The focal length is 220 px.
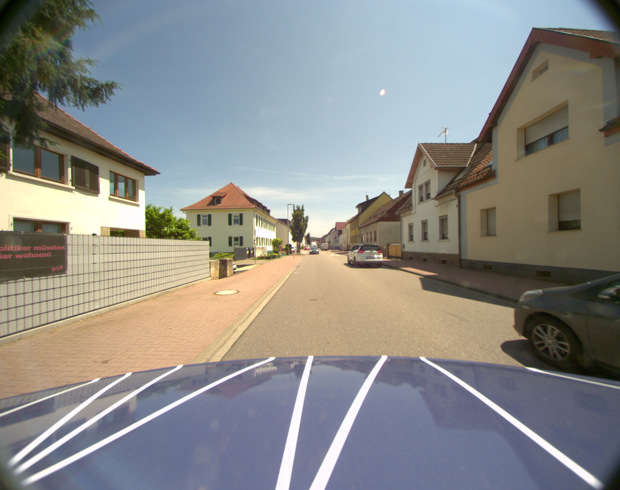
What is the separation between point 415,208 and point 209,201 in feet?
103

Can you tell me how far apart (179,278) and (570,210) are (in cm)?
1357

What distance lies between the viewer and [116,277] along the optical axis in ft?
17.3

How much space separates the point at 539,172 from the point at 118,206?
18290 mm

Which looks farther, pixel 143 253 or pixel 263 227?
pixel 263 227

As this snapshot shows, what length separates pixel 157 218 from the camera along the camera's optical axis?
1691 cm

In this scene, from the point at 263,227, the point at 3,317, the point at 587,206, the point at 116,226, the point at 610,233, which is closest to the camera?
the point at 3,317

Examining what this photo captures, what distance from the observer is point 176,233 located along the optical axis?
52.0ft

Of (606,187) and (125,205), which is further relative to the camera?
(125,205)

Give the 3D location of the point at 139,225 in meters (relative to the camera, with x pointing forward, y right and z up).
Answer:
(12.15, -9.61, 1.19)

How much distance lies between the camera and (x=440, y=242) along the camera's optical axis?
47.9ft

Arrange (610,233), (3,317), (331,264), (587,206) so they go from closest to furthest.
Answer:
(3,317)
(610,233)
(587,206)
(331,264)

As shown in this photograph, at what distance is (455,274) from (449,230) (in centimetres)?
402

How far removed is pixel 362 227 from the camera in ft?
119

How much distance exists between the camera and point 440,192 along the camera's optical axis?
14.5 meters

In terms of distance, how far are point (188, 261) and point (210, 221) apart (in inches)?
1140

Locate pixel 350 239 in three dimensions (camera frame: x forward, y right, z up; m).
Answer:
(57.00, 10.15, 1.99)

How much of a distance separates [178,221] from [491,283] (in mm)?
19197

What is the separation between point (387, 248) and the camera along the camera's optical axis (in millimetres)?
25103

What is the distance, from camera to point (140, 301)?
5.98m

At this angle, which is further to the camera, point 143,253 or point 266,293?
point 266,293

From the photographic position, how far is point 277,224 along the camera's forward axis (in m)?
56.1

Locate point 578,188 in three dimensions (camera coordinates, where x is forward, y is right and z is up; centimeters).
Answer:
(680, 833, 182)
